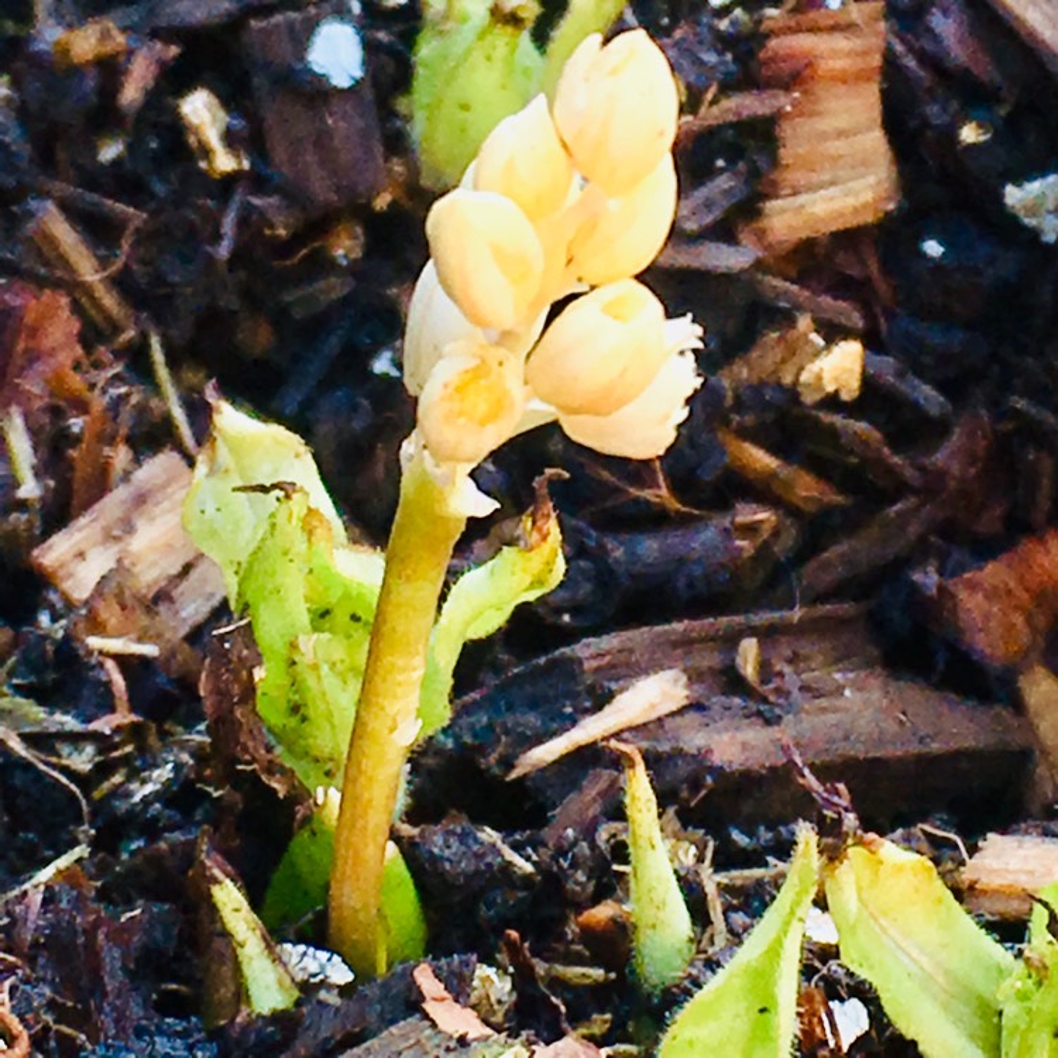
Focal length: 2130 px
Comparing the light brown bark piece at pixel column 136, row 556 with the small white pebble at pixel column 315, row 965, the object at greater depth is the light brown bark piece.
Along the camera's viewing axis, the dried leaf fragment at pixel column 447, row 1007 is 5.4 inches out.
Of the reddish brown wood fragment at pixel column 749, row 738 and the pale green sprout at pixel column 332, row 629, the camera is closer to the pale green sprout.
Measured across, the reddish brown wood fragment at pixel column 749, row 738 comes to 0.7 inches.
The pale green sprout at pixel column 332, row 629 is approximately 0.9 inches in width.
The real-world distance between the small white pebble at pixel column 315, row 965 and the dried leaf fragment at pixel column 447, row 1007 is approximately 0.5 inches.
